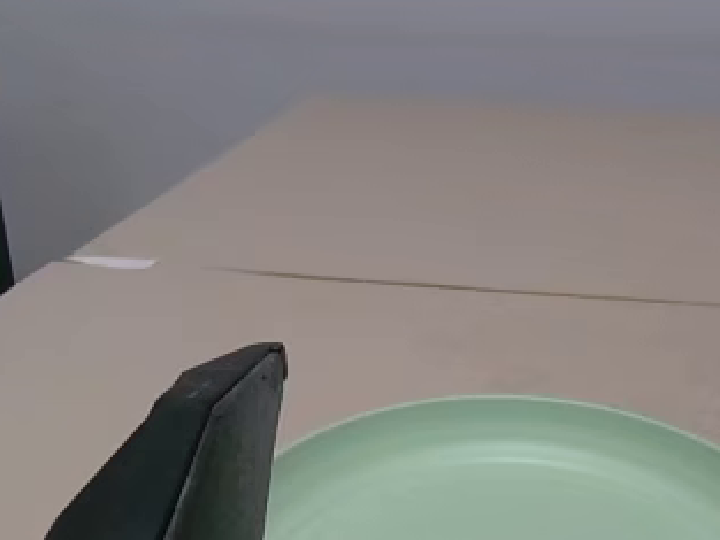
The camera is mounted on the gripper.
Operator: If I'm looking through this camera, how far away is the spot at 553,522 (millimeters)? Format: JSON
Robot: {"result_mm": 297}
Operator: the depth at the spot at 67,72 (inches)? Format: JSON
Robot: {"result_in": 66.0}
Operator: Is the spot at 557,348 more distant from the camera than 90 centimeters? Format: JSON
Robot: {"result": false}
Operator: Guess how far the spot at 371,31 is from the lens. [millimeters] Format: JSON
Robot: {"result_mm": 1538}
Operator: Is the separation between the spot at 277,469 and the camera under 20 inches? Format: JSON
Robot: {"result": true}
